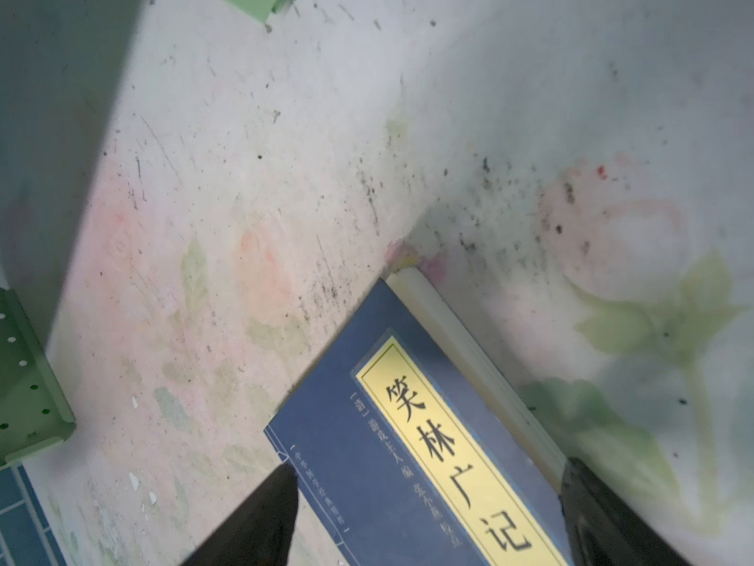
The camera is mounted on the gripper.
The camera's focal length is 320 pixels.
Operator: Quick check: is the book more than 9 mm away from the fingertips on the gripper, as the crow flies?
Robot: Yes
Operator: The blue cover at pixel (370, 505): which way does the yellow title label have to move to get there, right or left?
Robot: left
